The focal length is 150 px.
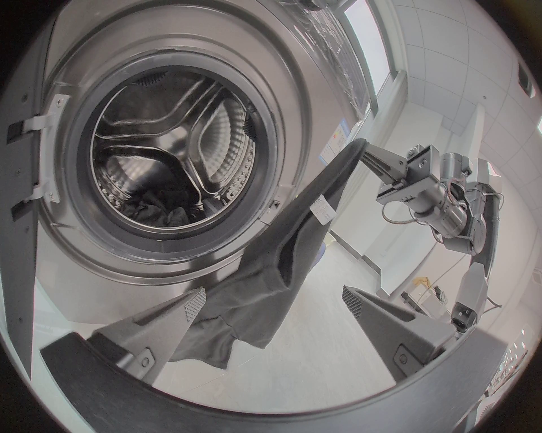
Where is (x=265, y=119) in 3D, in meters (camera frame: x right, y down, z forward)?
(-0.007, -0.138, 0.185)

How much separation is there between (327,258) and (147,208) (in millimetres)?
1571

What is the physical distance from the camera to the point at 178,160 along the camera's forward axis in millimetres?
385

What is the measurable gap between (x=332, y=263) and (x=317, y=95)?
5.030 ft

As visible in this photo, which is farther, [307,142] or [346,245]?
[346,245]

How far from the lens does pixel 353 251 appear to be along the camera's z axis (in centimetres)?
209.7

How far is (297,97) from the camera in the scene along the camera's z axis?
19.0 centimetres

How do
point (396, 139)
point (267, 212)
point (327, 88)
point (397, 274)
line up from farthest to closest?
point (396, 139) > point (397, 274) > point (267, 212) > point (327, 88)

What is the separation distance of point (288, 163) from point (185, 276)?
32.7 centimetres

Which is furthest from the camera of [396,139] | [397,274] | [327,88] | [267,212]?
[396,139]

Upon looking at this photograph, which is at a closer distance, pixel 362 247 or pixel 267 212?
pixel 267 212

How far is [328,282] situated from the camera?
1.071m

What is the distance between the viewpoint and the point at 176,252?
9.42 inches

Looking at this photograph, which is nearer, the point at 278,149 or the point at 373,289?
the point at 278,149

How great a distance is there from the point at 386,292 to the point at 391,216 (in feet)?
3.736

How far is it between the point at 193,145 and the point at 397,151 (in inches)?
103.14

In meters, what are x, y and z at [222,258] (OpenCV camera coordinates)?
(-0.115, 0.102, 0.335)

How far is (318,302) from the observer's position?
0.801 metres

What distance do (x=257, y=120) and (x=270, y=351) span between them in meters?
0.685

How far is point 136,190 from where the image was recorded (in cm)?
36.4

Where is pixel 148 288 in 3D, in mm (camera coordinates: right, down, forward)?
(-242, 144, 217)

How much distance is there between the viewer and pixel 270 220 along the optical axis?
341 millimetres

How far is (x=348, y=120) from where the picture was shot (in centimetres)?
26.5
